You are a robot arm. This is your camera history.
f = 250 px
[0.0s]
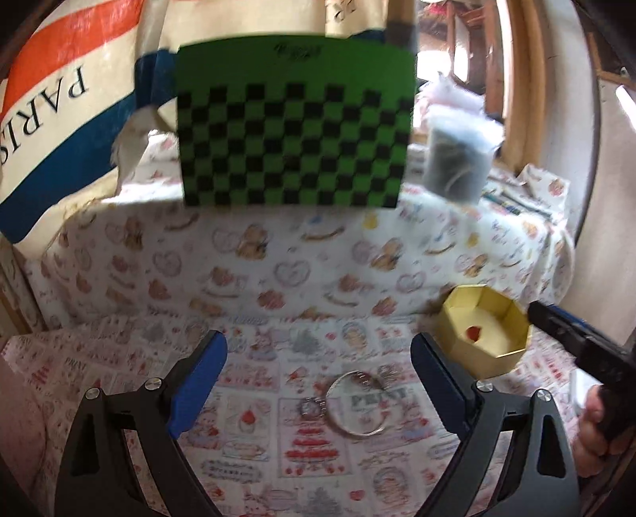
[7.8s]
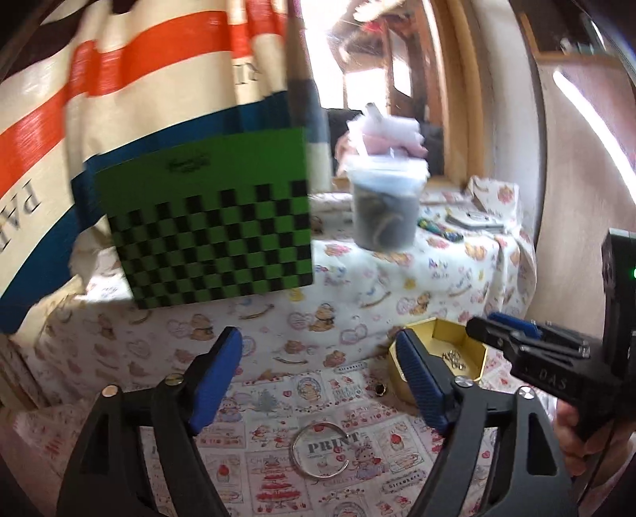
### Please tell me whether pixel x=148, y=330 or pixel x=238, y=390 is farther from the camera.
pixel x=238, y=390

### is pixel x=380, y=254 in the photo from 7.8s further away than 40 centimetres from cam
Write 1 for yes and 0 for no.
0

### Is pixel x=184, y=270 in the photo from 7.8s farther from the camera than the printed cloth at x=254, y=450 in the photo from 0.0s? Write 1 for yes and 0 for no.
1

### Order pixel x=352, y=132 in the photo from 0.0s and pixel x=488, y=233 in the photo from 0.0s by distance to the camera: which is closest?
pixel x=352, y=132 in the photo from 0.0s

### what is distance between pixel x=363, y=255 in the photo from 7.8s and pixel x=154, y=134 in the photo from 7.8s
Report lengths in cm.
28.1 centimetres

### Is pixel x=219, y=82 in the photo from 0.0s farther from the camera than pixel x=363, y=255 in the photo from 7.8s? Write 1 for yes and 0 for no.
0

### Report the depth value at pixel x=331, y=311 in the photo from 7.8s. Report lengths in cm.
26.1 centimetres

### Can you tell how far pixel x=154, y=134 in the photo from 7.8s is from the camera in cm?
20.8 centimetres

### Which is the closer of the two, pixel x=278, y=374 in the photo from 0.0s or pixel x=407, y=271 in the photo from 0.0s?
pixel x=278, y=374 in the photo from 0.0s

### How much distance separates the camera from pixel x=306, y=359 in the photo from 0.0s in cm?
22.6 centimetres

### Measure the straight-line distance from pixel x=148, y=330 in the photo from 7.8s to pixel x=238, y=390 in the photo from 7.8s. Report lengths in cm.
12.9 centimetres

